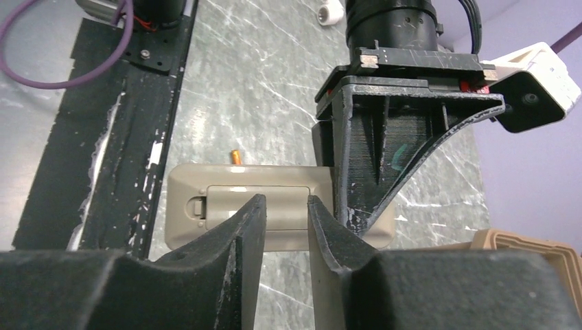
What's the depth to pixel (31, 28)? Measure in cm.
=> Pixel (31, 28) sits about 35.7 cm away.
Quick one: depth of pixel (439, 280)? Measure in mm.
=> Maybe 31 mm.
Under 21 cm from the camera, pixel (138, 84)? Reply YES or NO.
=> NO
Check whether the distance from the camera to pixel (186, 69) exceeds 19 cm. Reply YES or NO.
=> YES
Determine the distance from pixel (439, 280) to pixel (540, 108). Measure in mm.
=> 218 mm or so.
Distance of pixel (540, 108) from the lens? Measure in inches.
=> About 7.5 in from the camera.
